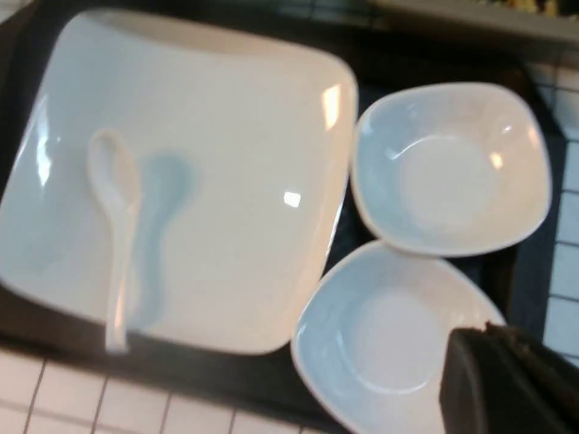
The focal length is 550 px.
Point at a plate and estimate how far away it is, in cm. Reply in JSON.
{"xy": [226, 103], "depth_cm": 43.0}
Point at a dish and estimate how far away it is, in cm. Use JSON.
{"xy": [451, 179], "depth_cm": 41.2}
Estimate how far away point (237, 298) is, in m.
0.403
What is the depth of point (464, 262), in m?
0.401
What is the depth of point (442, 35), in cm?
41.3
